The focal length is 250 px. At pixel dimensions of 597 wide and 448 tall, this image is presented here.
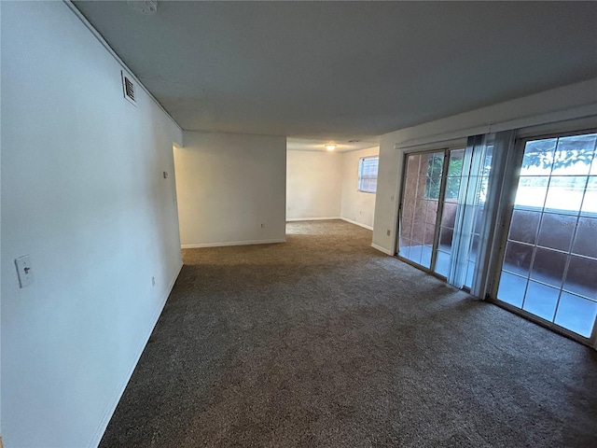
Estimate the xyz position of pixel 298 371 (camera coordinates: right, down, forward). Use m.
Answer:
(0.00, 1.15, 1.95)

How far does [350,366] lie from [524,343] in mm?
1741

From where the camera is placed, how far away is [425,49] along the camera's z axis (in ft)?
5.44

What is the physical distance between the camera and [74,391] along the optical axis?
4.05 feet

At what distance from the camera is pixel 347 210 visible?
8.45 m

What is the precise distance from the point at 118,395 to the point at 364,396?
168 cm

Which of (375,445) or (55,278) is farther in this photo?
(375,445)

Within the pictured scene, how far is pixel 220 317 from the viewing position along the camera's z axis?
2688 millimetres

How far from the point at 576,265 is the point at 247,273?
3.82 metres

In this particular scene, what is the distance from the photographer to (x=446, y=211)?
371cm

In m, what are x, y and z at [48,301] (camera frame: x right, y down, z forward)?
(-1.10, 0.34, 1.09)

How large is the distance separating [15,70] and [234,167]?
4283 millimetres

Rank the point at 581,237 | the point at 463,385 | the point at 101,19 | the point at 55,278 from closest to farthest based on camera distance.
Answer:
the point at 55,278, the point at 101,19, the point at 463,385, the point at 581,237

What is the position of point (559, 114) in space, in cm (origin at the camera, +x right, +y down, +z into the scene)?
(243, -102, 231)

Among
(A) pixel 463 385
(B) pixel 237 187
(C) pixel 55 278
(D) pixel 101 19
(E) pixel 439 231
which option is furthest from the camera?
(B) pixel 237 187

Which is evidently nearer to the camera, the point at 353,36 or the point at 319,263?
the point at 353,36

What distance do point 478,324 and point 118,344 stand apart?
328 cm

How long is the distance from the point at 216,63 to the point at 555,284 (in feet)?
12.5

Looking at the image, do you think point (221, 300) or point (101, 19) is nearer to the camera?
point (101, 19)

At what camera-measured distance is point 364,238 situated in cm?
618

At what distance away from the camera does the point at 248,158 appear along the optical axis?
523 cm

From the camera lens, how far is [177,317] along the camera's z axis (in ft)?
8.79

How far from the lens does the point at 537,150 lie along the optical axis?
105 inches
